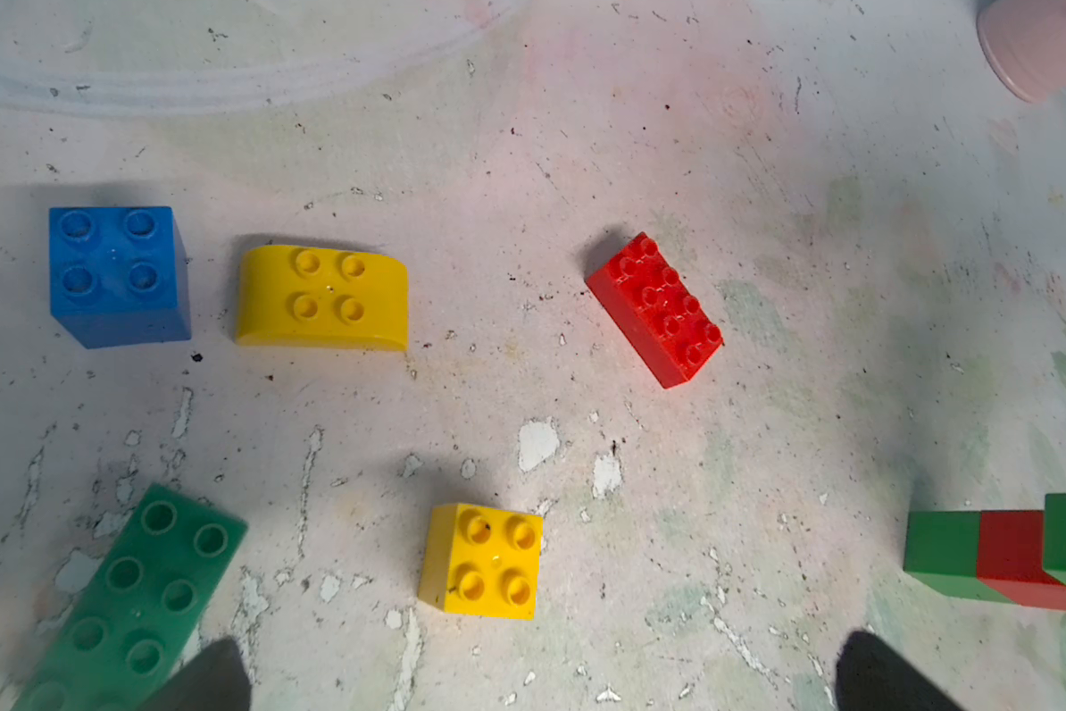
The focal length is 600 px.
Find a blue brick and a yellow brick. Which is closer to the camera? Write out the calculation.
Blue brick: at (117, 252), depth ≈ 18.5 cm
Yellow brick: at (320, 296), depth ≈ 22.3 cm
Compare the depths: 18.5 < 22.3
Answer: blue brick
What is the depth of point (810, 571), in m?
0.296
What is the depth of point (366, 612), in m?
0.217
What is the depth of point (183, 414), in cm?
21.2
